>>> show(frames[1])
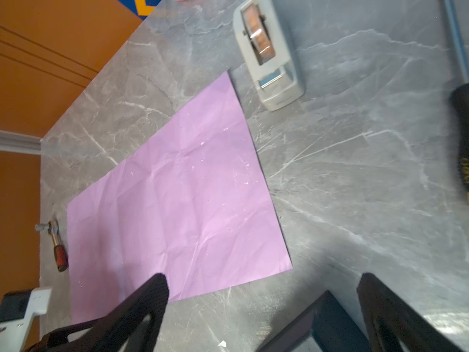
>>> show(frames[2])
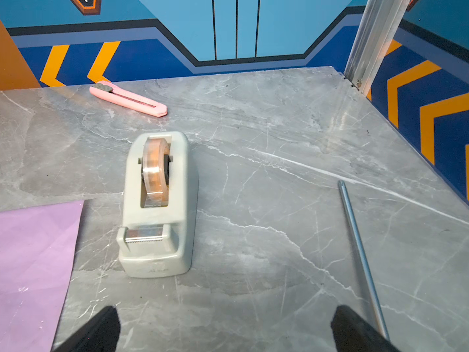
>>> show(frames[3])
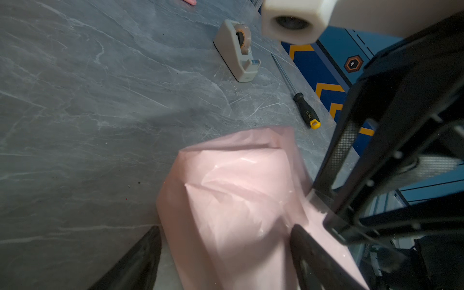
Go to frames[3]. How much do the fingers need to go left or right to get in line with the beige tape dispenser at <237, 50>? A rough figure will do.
Right: 3 centimetres
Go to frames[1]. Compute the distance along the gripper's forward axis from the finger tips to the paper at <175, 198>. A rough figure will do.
Approximately 21 centimetres
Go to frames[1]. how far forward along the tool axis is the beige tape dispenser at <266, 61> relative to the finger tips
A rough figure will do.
Approximately 19 centimetres
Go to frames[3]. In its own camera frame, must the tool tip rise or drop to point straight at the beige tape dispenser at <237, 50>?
Up
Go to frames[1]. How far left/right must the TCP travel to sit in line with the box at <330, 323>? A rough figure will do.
Right: 6 centimetres
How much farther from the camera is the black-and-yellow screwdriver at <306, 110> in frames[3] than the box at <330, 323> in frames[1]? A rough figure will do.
25 centimetres
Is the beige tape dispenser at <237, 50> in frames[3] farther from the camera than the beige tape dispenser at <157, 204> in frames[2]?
Yep
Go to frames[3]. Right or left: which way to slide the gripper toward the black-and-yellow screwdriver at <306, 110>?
Right
